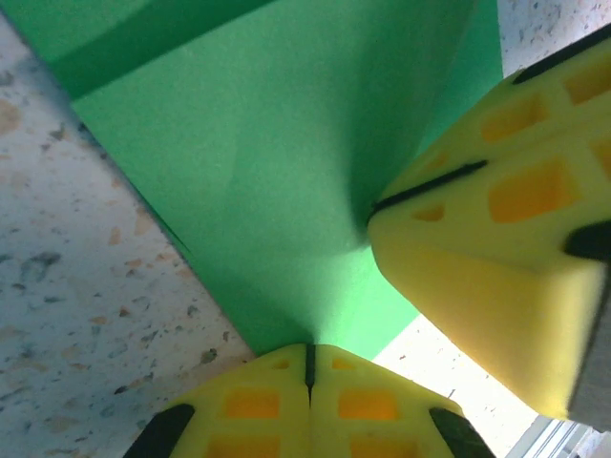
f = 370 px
In this picture, how far from the camera is the spot at (191, 182), in mm? -> Approx. 64 mm
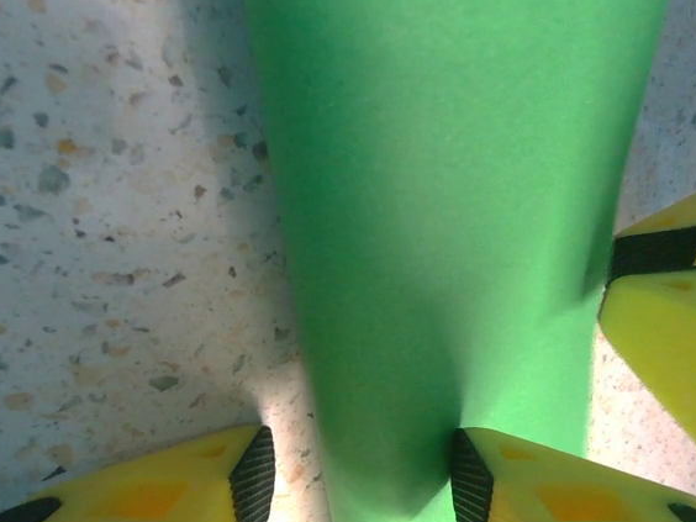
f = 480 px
In this picture, how far from the camera is the spot at (516, 137), in mm? -> Approx. 82 mm
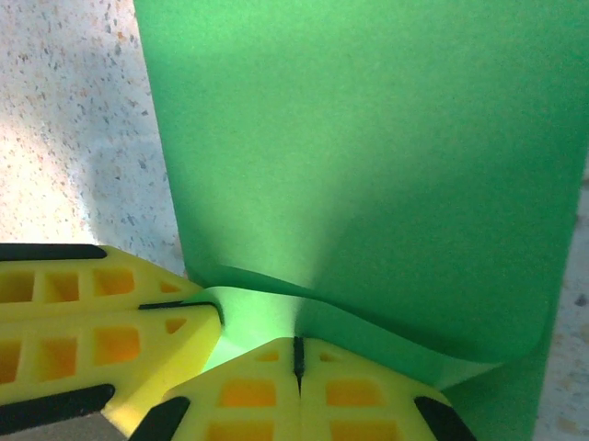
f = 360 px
In this picture, how far from the camera is the spot at (218, 17), in mm? -> Approx. 80 mm
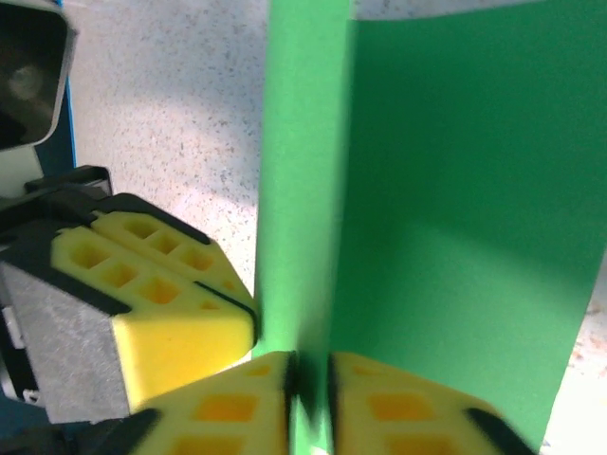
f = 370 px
In this picture, how far from the camera is the spot at (229, 36), in mm? -> Approx. 213 mm
